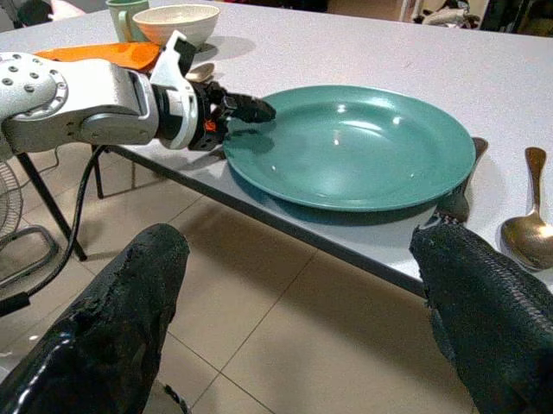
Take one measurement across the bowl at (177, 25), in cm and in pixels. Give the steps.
Actual span: about 12.9 cm
Opposite edges: (138, 25), (214, 25)
Span in pixels = 214 - 138 = 76 px
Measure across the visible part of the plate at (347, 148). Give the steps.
Actual span: about 22.8 cm
Opposite edges: (225, 142), (474, 155)
Span in pixels = sqrt((474 - 225)^2 + (155 - 142)^2) = 249 px
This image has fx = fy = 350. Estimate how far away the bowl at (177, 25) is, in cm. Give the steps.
Distance = focal length * actual span / span in pixels = 350 * 12.9 / 76 = 59.4 cm
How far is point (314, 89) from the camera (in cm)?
41.1
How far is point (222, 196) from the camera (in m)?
0.328
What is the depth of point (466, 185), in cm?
31.2
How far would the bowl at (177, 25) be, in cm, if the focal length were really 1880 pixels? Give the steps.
Distance = focal length * actual span / span in pixels = 1880 * 12.9 / 76 = 319.1 cm
